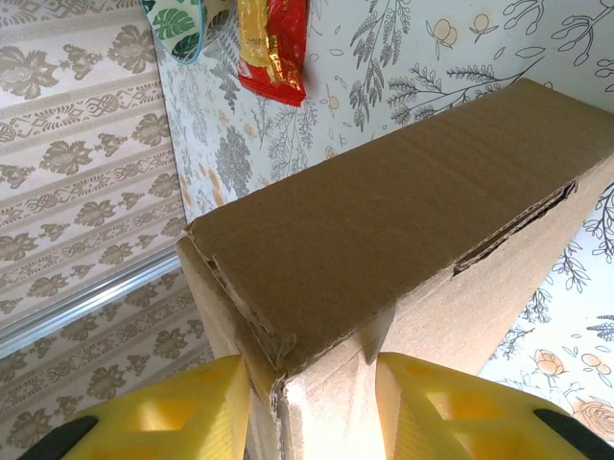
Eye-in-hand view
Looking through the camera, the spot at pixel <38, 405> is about 0.694 metres away.
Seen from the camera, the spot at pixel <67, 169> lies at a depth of 0.575 metres.
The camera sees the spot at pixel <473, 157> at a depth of 0.120 metres.
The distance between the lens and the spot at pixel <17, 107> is 0.468 metres.
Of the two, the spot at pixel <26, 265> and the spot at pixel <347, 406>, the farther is the spot at pixel <26, 265>.
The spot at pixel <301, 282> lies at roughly 0.086 metres from the camera.
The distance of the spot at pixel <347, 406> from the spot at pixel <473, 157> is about 0.085 metres.
